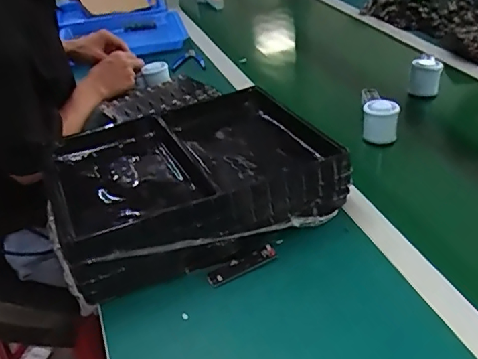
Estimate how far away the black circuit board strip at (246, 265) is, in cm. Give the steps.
Endpoints: (208, 281), (274, 249)
Physical size: about 9.3 cm
Size in pixels = sqrt((274 - 208)^2 + (281 - 249)^2) = 73 px
Focal length: about 500 px
Depth = focal length * physical size / size in pixels = 500 * 9.3 / 73 = 63.7 cm
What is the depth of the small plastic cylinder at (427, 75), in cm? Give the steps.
Endpoints: (429, 55), (420, 97)
Physical size: about 8.3 cm
Size in pixels = sqrt((429 - 420)^2 + (97 - 55)^2) = 43 px
Depth = focal length * physical size / size in pixels = 500 * 8.3 / 43 = 96.5 cm
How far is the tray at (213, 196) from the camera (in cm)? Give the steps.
Endpoints: (54, 248), (345, 149)
Physical size: about 44.6 cm
Size in pixels = sqrt((345 - 54)^2 + (248 - 149)^2) = 307 px
Depth = focal length * physical size / size in pixels = 500 * 44.6 / 307 = 72.6 cm
